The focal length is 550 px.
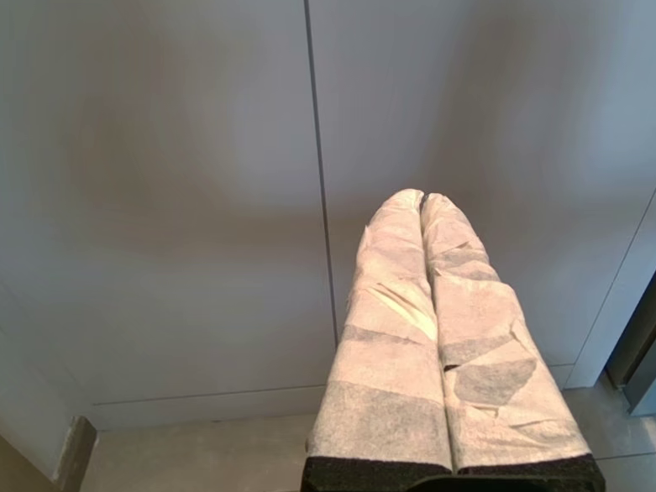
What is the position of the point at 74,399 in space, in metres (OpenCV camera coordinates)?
(-0.458, 0.279, 1.031)

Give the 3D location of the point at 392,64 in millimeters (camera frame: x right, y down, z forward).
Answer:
(71, -197, 584)

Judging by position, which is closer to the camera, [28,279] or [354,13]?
[354,13]

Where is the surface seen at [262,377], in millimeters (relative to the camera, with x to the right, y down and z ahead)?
(-118, 244, 1031)

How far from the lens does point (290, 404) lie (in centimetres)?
111.1

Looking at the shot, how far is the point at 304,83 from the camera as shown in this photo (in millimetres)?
594

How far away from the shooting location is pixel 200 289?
83.4 cm

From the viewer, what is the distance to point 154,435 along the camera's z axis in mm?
1135

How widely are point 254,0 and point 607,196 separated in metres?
0.540

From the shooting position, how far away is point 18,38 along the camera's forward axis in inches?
21.41

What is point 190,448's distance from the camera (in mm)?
1110

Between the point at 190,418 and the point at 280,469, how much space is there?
8.26 inches

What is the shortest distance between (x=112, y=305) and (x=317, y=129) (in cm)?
43.3

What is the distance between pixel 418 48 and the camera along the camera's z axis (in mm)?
571

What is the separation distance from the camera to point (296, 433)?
3.648 feet

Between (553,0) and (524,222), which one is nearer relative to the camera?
(553,0)

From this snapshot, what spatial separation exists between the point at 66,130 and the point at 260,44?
0.784 feet

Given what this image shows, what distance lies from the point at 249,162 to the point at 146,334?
1.287 feet

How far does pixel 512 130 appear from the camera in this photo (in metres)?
0.654

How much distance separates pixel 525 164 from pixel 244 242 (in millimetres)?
392
